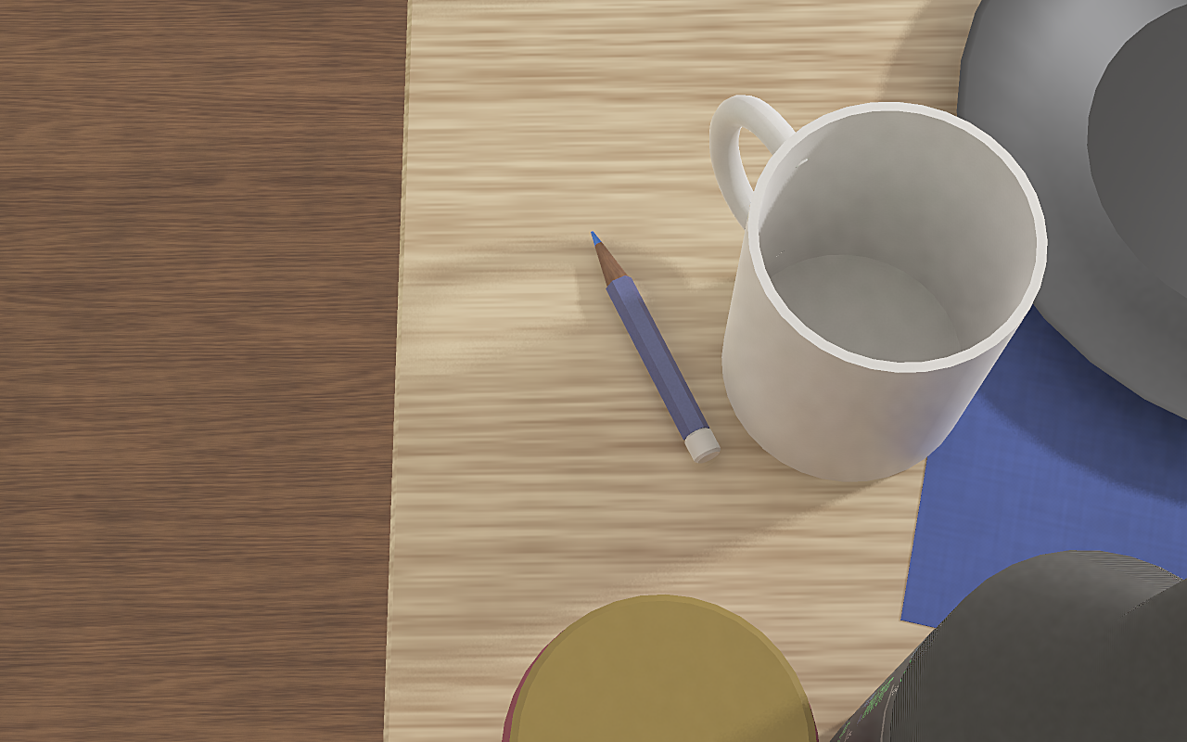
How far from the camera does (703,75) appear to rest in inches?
23.95

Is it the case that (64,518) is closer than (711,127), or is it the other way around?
(711,127)

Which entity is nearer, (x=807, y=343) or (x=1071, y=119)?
(x=807, y=343)

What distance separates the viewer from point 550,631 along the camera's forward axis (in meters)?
0.535

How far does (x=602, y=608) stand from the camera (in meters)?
0.387

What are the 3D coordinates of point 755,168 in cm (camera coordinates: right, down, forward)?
(5.9, -7.4, 59.5)

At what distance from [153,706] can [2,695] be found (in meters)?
0.138

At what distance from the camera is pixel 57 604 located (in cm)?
149.5

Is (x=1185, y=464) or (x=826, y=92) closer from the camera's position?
(x=1185, y=464)

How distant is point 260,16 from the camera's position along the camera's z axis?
171.6 centimetres

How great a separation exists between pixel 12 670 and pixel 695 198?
3.610 feet

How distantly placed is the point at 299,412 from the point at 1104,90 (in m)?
1.079

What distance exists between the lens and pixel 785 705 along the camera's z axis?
37.7 cm

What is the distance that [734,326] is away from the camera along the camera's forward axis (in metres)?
0.518

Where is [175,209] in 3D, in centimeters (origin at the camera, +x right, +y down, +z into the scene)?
(-42.1, -16.3, 163.6)

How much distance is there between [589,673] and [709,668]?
28mm

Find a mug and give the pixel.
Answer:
(871, 278)

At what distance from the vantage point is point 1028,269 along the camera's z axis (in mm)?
472
